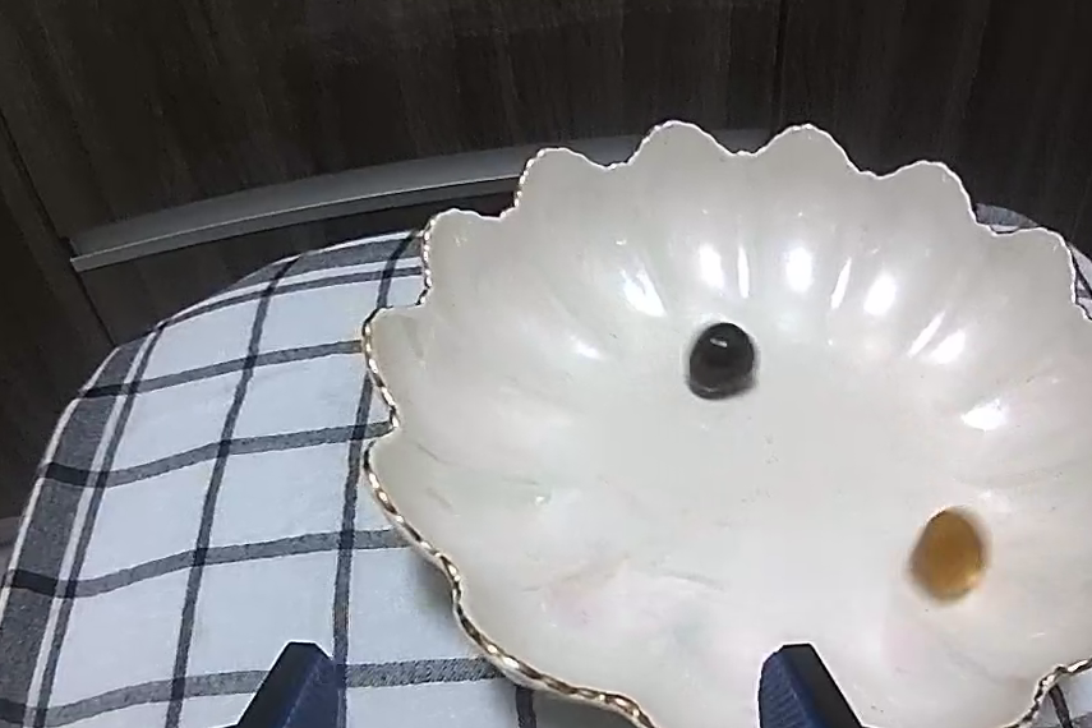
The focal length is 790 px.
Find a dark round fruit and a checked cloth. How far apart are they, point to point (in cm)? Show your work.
Dark round fruit: pixel (722, 358), depth ≈ 29.4 cm
Checked cloth: pixel (199, 560), depth ≈ 27.9 cm
Difference across the image ≈ 21.5 cm
Depth difference = 29.4 − 27.9 = 1.5 cm
Distance = √(difference across the image² + depth difference²) = √(21.5² + 1.5²) = 21.6 cm
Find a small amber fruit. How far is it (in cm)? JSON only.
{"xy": [948, 554], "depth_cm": 23.9}
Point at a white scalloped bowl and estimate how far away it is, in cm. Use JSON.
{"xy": [1042, 303], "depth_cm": 27.3}
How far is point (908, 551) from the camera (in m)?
0.258
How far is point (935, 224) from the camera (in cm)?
30.6
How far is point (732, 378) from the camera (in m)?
0.297
